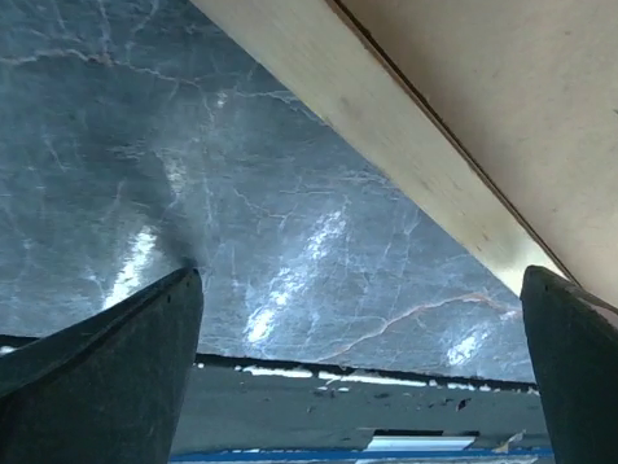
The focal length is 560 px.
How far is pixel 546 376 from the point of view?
12.5cm

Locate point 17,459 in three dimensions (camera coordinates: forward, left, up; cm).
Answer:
(7.6, 3.7, -2.9)

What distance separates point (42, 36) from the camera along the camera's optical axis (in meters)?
0.103

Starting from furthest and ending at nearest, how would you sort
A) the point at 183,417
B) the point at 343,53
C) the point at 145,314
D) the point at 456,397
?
the point at 456,397
the point at 183,417
the point at 145,314
the point at 343,53

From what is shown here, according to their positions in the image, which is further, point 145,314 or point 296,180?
point 296,180

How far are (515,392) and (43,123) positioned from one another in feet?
0.771

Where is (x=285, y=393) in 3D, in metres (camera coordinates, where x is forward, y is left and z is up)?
(0.214, 0.008, -0.060)

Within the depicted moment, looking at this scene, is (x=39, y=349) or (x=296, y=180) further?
(x=296, y=180)

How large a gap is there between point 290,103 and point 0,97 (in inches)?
2.18

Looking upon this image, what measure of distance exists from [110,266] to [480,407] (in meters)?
0.193

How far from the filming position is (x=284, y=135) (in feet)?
0.422

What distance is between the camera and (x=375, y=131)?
0.108m

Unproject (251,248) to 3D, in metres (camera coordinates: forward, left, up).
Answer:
(0.154, 0.015, -0.004)

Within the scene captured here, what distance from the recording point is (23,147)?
119mm

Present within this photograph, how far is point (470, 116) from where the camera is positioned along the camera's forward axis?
0.125m

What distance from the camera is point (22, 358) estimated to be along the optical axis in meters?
0.094

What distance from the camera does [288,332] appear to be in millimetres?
187

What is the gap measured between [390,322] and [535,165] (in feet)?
0.258

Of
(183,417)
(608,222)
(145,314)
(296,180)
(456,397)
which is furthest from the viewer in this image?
(456,397)

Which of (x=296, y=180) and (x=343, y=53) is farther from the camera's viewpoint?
(x=296, y=180)

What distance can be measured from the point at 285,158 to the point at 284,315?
6.3cm

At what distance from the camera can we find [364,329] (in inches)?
7.69

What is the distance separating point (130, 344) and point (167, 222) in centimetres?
4.0
